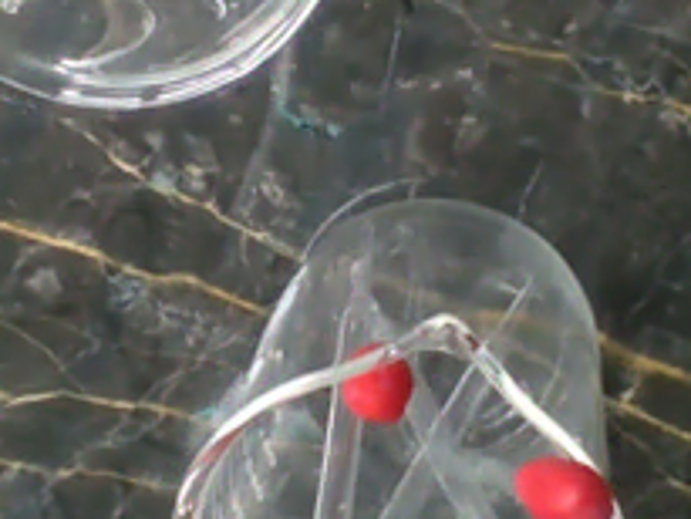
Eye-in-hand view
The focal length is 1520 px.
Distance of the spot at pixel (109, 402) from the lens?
Around 39.4 cm
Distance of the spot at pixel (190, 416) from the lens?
Around 39.2 cm
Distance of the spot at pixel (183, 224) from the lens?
Around 37.3 cm
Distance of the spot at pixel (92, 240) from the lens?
Around 37.8 cm
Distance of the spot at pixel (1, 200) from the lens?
Around 37.7 cm
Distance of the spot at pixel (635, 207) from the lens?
Around 35.7 cm
